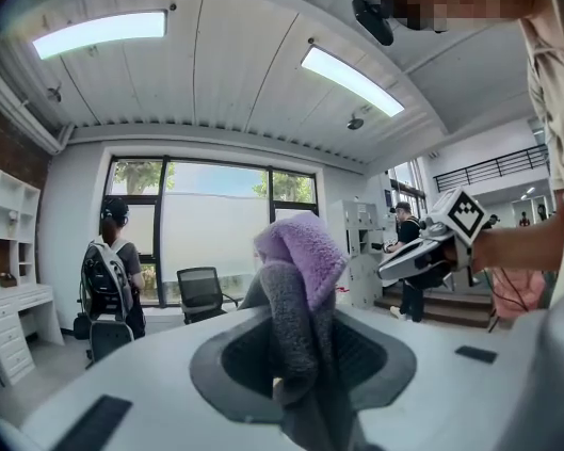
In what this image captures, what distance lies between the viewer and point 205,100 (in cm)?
157.6

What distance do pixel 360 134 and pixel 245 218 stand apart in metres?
2.375

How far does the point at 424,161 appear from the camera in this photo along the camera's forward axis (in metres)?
5.339

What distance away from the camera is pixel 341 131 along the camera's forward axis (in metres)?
2.241

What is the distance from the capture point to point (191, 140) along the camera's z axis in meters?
2.023

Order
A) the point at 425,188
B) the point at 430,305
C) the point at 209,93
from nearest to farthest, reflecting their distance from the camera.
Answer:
the point at 209,93, the point at 430,305, the point at 425,188

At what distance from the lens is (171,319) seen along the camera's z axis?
65.80 inches

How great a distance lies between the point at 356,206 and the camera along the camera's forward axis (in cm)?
253.6

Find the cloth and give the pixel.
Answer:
(300,269)

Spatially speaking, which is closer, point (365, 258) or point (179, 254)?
point (179, 254)

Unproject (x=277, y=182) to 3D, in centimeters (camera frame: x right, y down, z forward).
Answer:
(-8.4, -77.6, 286.2)

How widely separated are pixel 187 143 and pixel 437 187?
30.063ft

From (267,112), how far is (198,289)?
2.379m

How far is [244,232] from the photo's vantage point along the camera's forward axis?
8.381 ft

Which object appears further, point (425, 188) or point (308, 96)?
point (425, 188)

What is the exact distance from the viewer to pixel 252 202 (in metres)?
2.657

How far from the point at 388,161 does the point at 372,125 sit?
1.068 meters

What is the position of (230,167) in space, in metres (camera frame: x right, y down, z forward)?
(-0.878, -0.973, 2.599)
